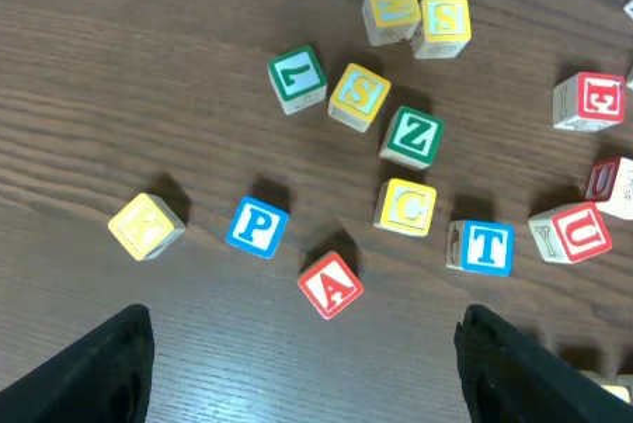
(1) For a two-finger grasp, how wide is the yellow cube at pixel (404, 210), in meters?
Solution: 0.03 m
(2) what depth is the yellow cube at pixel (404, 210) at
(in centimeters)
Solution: 28 cm
